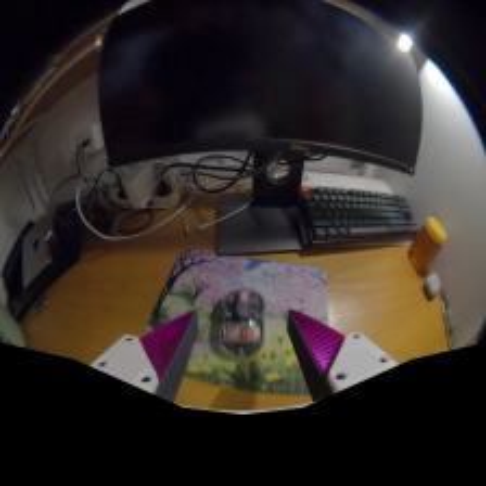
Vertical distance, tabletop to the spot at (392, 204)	67 mm
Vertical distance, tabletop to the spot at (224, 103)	245 mm
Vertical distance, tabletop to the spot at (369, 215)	58 mm
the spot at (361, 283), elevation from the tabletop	0 mm
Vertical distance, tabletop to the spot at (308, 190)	75 mm
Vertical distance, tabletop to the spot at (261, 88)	266 mm
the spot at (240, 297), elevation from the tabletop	34 mm
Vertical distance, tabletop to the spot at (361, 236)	39 mm
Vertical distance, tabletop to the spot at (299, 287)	0 mm
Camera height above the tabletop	264 mm
